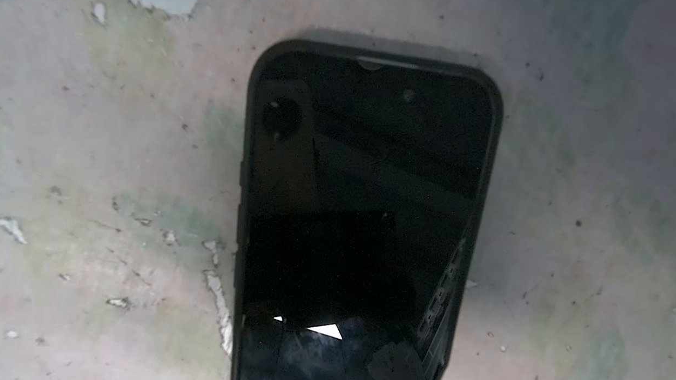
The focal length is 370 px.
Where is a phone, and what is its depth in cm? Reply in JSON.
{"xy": [374, 129], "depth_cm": 11.3}
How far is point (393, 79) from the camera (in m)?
0.11
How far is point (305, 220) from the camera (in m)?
0.12
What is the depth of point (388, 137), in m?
0.11
